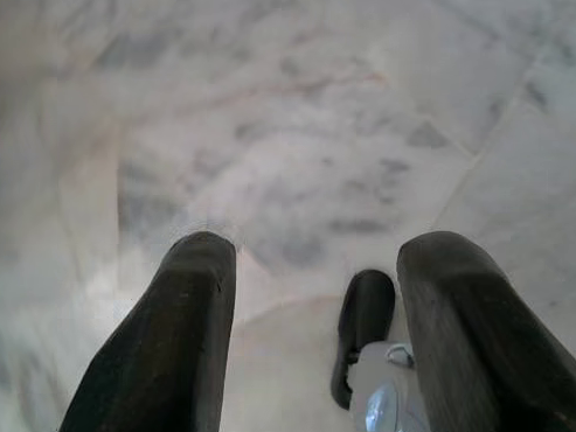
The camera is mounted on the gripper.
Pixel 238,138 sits 68.3cm from the camera.
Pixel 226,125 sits 68.6cm from the camera.
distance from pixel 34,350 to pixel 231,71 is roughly 51.4cm
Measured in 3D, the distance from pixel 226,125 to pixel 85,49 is 26.9cm.
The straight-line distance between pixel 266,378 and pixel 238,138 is 34.4cm.
